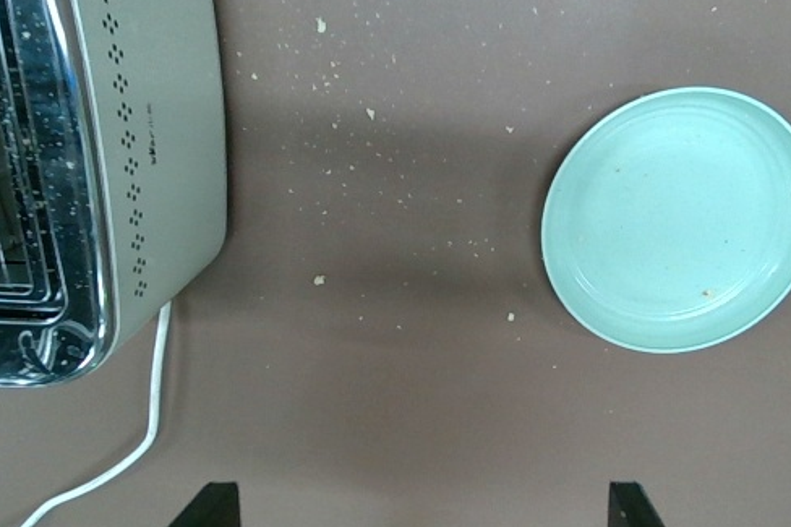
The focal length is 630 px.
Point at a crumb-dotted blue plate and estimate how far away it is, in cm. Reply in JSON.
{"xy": [681, 211], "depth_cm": 46.5}
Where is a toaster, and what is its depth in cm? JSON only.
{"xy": [83, 122], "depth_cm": 26.8}
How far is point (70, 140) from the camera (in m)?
0.267
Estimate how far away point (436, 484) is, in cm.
55.9
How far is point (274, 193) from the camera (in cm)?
46.2
